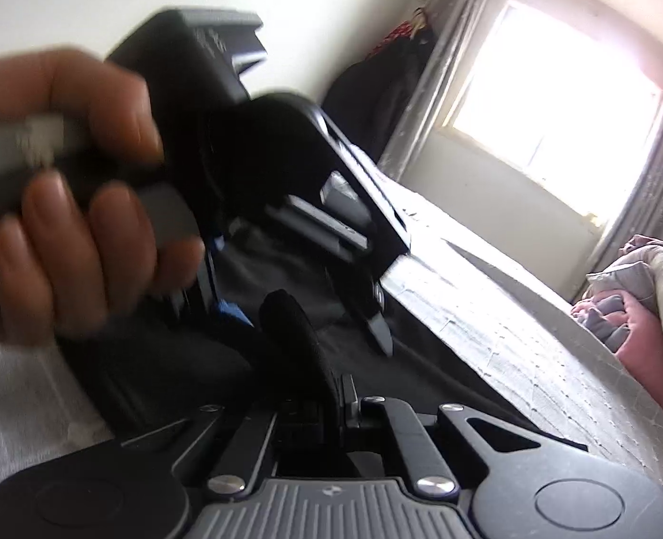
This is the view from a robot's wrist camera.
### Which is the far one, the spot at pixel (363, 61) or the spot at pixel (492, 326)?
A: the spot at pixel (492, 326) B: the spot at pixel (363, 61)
B: the spot at pixel (363, 61)

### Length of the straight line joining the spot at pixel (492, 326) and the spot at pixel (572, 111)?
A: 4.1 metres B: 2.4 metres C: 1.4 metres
B: 2.4 metres

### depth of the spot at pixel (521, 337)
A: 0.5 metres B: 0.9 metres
A: 0.5 metres

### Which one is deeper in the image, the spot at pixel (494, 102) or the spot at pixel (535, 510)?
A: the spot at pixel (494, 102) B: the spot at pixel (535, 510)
A: the spot at pixel (494, 102)

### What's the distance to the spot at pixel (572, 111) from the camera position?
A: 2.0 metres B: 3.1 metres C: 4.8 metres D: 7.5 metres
A: 2.0 metres

